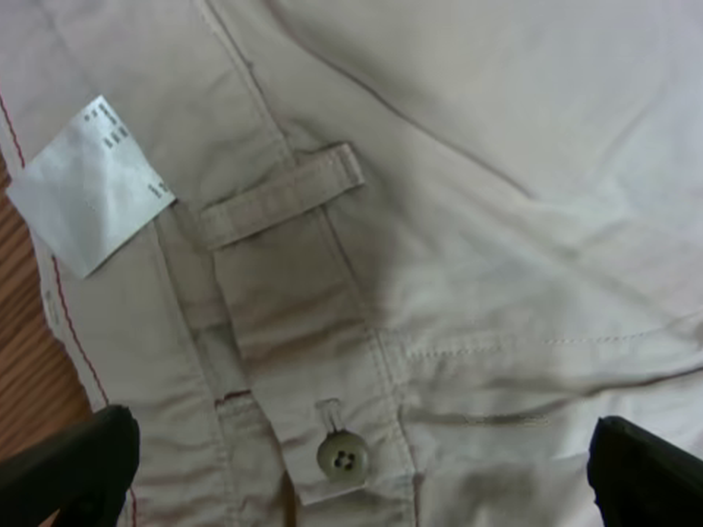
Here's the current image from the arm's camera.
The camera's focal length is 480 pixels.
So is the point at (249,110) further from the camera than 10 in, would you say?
no
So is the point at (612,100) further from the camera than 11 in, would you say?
no
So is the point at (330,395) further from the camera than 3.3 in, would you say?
yes
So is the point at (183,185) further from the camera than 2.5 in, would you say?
yes
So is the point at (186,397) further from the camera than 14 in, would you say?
no
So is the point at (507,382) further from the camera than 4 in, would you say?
yes
